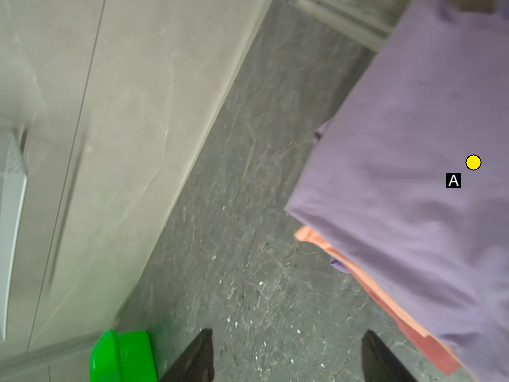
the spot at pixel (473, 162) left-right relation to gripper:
right
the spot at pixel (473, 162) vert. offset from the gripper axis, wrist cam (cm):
up 4
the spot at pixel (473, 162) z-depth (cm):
16
